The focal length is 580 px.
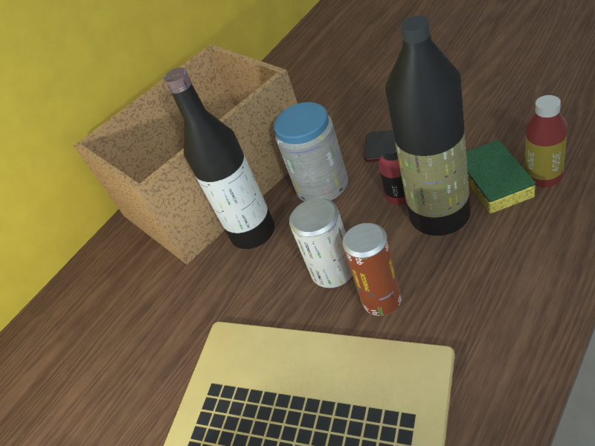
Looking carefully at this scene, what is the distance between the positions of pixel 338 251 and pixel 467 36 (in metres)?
0.608

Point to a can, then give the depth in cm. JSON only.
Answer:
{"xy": [372, 268], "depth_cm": 67.9}

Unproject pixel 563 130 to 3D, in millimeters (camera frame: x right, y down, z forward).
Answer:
(351, -122, 760)

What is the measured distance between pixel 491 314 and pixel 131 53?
719 millimetres

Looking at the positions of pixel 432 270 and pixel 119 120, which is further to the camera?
pixel 119 120

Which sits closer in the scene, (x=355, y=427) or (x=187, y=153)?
(x=355, y=427)

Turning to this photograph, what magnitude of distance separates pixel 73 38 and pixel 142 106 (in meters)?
0.146

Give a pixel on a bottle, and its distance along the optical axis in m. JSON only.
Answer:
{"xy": [546, 143], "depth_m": 0.767}

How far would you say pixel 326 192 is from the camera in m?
0.902

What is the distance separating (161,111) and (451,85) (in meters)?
0.535

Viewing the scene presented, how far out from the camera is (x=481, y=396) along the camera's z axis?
0.653 meters

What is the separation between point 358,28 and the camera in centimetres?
125.0

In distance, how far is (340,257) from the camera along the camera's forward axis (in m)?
0.766

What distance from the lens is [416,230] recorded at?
32.97 inches

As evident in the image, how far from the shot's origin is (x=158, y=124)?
0.999 metres

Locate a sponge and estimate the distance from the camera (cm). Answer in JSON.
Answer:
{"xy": [497, 177], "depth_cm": 82.2}

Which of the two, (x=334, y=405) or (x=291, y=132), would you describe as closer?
(x=334, y=405)

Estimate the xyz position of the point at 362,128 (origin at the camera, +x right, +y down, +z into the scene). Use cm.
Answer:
(11.6, -16.7, 102.2)

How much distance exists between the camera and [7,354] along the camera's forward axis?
890 millimetres

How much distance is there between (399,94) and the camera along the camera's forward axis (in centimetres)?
66.3
